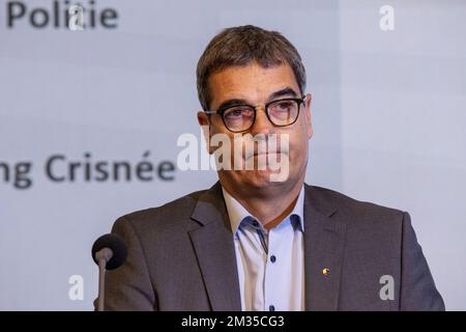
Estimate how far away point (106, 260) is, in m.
4.16
